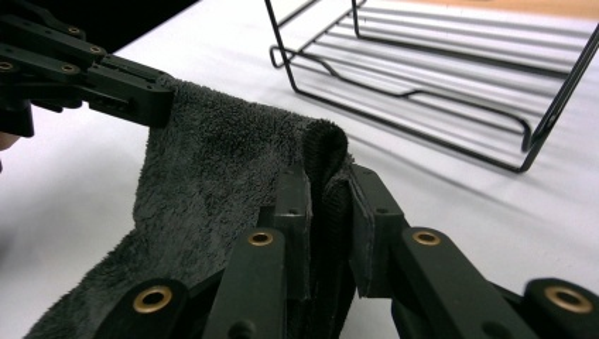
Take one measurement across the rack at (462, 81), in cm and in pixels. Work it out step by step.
Physical size ≈ 25.1 cm
Opposite edges: (274, 66), (567, 100)
Apparent size = √((567 − 274)² + (100 − 66)²) = 295 px
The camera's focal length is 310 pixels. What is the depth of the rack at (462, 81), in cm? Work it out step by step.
Depth = focal length × physical size / apparent size = 310 × 25.1 / 295 = 26.4 cm
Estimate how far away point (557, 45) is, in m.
0.254
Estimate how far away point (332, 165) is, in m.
0.094
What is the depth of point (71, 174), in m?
0.300
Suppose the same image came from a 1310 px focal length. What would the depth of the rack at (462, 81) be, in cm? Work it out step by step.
Depth = focal length × physical size / apparent size = 1310 × 25.1 / 295 = 111.5 cm
